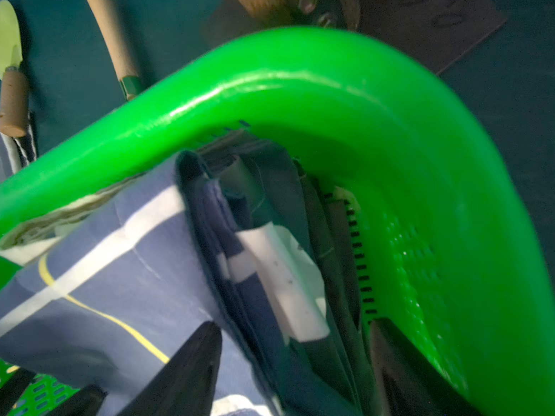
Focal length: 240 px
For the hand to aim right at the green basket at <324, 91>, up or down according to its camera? up
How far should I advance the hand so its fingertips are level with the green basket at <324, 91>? 18 mm
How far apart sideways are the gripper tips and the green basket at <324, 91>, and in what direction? right 10 mm
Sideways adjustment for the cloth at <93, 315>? left 94 mm
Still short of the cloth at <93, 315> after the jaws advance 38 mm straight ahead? nope
